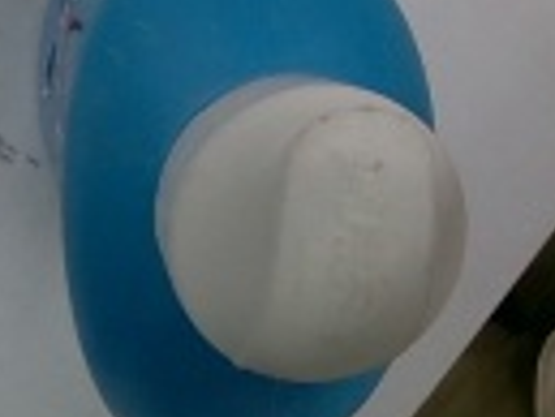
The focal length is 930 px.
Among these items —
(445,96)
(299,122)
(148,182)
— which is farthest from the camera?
(445,96)

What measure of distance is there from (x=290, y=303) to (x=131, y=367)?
38 millimetres

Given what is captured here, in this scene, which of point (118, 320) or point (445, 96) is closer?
point (118, 320)

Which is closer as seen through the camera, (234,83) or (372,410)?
(234,83)

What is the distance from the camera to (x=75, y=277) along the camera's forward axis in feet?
0.42

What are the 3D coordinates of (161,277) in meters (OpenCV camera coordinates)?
(-0.015, 0.009, 0.118)

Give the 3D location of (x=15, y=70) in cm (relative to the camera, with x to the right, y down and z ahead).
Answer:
(-7.8, -4.1, 26.8)

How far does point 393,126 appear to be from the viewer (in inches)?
3.74

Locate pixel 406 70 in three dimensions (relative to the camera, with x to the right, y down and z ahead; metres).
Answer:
(0.017, -0.019, 0.130)

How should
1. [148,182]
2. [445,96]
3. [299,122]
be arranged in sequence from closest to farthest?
[299,122], [148,182], [445,96]

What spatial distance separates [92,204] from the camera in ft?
0.40

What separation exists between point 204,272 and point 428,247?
2.3 centimetres

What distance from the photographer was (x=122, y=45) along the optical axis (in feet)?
0.39

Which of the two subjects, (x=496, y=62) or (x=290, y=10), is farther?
(x=496, y=62)

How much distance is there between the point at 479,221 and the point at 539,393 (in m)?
0.20

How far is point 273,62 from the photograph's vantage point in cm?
11.7

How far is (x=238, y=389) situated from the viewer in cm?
12.6

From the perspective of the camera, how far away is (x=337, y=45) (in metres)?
0.12

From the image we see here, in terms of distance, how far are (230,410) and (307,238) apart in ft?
0.14

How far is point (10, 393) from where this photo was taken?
29.0cm

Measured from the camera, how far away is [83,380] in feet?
0.97

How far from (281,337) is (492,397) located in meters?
0.42

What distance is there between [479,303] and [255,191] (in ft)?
0.80
